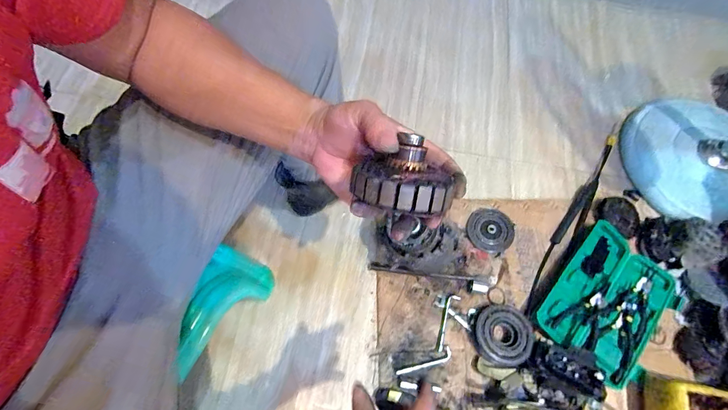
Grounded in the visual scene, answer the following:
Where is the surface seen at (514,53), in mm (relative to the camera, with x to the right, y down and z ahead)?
(458, -459, 1104)

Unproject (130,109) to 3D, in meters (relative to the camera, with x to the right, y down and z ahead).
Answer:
(-0.260, -0.106, 0.403)

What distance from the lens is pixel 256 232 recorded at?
2.662ft

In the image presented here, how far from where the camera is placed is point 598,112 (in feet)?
3.389

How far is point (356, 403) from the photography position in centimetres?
34.5

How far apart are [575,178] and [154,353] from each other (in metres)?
0.966

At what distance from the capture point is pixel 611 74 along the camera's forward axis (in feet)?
3.483

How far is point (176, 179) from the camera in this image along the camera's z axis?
1.361 ft

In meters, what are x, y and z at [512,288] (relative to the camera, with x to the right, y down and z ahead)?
(0.320, 0.180, 0.782)

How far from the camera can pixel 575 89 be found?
1.055 metres

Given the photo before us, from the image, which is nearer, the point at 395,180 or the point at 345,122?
the point at 395,180

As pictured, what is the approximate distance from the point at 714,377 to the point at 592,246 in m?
0.315

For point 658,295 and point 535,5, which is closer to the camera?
point 658,295

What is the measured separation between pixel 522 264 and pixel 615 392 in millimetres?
282

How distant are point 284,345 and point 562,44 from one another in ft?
3.646

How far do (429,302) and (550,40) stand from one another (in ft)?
2.828

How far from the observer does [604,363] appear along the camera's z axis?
2.382ft

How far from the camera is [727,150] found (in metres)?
0.893

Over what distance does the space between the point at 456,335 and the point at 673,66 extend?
107.5 cm

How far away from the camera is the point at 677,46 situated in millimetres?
1108

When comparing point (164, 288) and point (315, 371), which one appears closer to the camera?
point (164, 288)

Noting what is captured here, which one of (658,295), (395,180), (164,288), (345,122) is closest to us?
(395,180)

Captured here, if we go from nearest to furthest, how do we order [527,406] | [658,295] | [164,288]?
[164,288] < [527,406] < [658,295]
